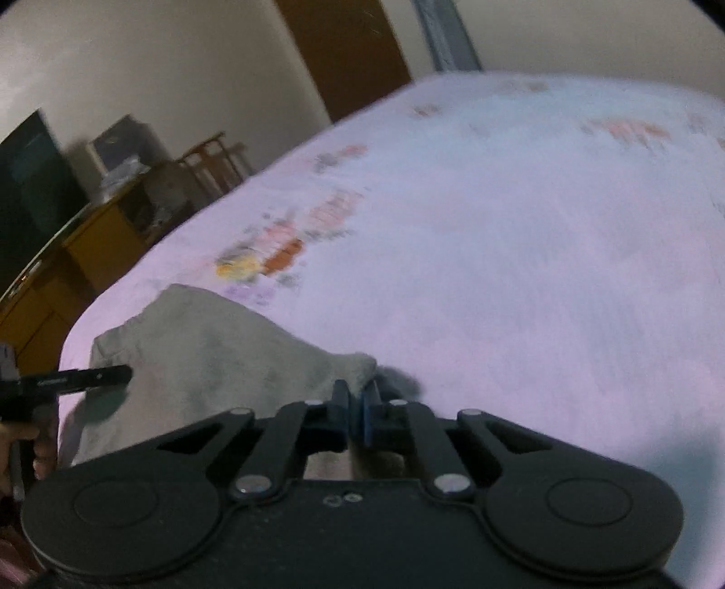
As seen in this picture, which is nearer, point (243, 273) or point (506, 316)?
point (506, 316)

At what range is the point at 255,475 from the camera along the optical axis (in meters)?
0.059

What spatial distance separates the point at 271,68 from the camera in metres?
1.825

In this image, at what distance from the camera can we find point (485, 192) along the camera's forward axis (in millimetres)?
296

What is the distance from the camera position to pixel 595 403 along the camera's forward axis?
12.7cm

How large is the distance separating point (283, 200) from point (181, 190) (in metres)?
1.692

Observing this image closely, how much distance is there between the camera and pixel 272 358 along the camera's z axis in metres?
0.182

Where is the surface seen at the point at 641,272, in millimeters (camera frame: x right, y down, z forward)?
(185, -24, 161)

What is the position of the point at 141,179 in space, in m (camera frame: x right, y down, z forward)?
(-1.244, -0.751, 1.553)

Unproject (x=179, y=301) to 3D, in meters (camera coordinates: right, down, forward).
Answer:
(-0.167, -0.008, 0.287)

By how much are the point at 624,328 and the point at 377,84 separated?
201.1 centimetres

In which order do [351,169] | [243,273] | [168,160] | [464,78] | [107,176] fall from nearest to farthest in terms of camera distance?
[243,273]
[351,169]
[464,78]
[107,176]
[168,160]

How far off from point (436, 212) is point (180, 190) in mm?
1969

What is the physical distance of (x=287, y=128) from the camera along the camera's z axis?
207.7cm

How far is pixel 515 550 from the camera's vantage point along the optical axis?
39mm

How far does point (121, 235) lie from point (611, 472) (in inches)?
75.17

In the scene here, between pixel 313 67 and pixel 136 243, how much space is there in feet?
5.246

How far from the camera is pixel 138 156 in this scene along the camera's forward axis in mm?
1496

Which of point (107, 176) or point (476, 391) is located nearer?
point (476, 391)

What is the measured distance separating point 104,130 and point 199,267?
187.6 centimetres

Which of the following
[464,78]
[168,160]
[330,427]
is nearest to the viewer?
[330,427]

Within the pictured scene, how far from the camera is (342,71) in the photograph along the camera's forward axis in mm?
1738

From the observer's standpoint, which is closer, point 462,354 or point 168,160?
point 462,354
